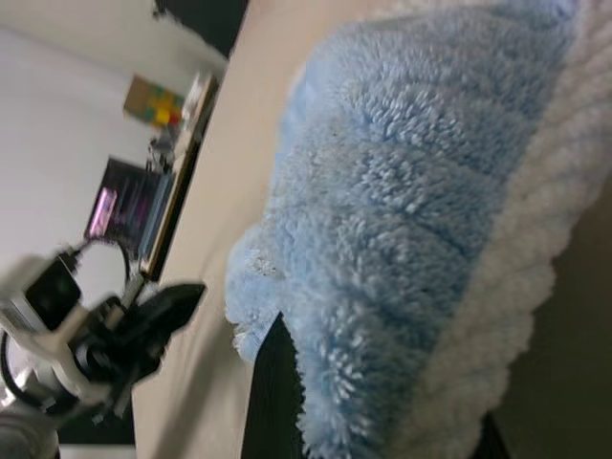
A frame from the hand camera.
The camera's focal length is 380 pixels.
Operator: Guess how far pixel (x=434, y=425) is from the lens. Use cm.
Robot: Depth: 5.1 cm.
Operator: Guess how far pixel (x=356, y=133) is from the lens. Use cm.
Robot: Depth: 6.3 cm.
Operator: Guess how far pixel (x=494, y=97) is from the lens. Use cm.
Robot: Depth: 6.0 cm.
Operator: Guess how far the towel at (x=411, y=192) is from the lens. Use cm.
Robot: Depth: 5.6 cm.
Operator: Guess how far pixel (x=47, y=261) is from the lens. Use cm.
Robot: Depth: 24.7 cm.
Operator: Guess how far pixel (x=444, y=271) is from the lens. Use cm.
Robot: Depth: 5.4 cm.
